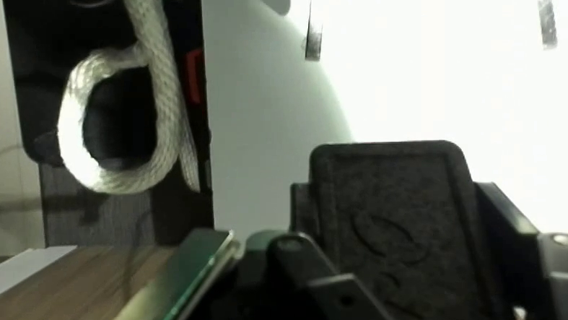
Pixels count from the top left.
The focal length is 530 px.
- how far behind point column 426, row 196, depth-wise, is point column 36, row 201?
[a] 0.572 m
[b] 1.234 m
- [b]
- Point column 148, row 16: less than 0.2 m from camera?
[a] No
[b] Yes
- [a]
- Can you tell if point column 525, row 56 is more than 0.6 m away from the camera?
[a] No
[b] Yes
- [a]
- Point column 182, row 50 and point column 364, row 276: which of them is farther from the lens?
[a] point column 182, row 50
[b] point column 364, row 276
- [a]
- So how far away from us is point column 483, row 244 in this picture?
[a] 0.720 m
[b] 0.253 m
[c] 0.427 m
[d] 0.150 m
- [d]
